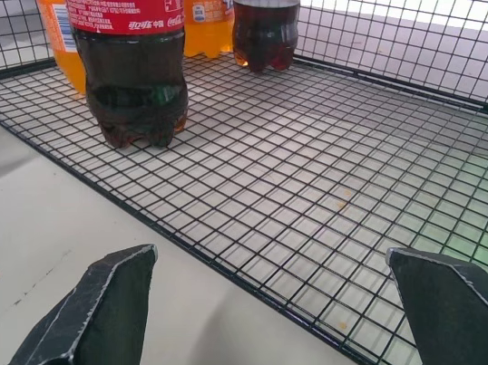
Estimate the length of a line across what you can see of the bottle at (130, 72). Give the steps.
Physical size: about 5.4 cm
Edges: (86, 74), (181, 70)
Apparent size = sqrt((181 - 86)^2 + (74 - 70)^2) = 95 px
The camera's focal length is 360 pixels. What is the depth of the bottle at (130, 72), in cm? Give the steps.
Depth = focal length * physical size / apparent size = 360 * 5.4 / 95 = 20.5 cm
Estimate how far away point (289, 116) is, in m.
0.287
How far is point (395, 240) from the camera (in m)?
0.178
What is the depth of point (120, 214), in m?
0.185
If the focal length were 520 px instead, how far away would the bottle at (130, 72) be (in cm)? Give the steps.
Depth = focal length * physical size / apparent size = 520 * 5.4 / 95 = 29.6 cm
